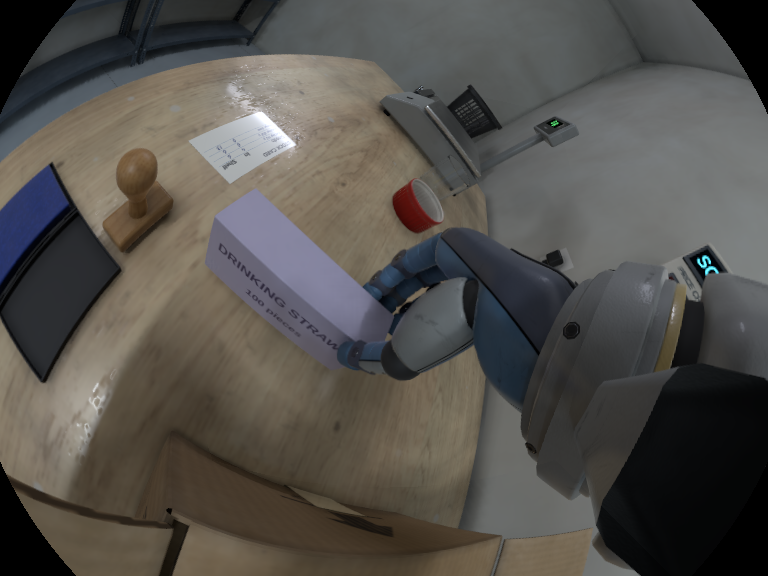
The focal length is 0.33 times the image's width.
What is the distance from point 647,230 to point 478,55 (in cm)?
191.0

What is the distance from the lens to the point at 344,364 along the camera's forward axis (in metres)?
0.131

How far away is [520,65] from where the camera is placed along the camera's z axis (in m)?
1.214

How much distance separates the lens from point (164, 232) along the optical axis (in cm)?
15.1

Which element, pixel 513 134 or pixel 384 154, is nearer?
pixel 384 154

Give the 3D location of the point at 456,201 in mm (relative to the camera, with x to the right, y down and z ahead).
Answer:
(205, -245, 670)

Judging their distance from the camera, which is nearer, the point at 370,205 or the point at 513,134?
the point at 370,205

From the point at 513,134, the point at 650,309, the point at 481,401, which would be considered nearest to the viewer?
the point at 650,309

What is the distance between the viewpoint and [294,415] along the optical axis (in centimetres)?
18.9

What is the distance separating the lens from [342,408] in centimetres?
22.5

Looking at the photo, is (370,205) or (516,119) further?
(516,119)

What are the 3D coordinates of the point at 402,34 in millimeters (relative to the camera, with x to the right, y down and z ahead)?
(147, -2011, 1294)

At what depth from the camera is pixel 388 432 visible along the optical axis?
0.829 feet

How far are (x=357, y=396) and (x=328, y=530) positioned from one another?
162mm

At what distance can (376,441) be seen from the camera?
237 mm

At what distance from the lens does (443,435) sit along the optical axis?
12.44 inches

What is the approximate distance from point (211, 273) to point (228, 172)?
113mm

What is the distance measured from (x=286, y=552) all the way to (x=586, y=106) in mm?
1881

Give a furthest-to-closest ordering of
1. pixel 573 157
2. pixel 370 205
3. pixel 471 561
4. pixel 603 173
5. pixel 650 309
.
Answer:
pixel 573 157 → pixel 603 173 → pixel 370 205 → pixel 471 561 → pixel 650 309

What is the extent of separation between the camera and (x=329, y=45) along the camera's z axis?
1.458 meters

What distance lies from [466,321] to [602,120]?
143.0 cm

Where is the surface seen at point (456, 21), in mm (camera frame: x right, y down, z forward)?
(551, -2025, 1102)

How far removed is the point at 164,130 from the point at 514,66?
225.4 cm
